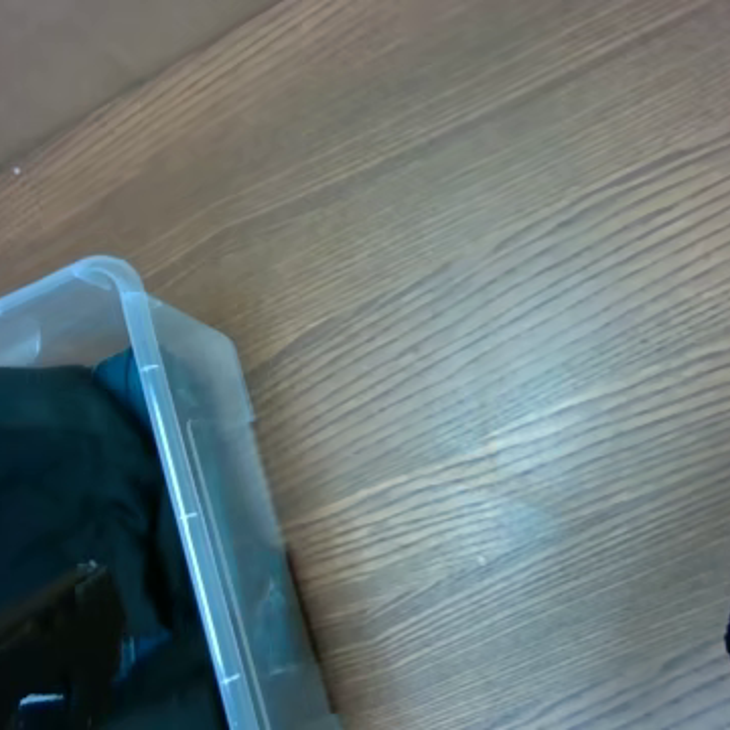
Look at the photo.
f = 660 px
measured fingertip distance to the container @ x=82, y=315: 0.369 metres
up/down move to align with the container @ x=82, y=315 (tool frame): 0.067 metres down
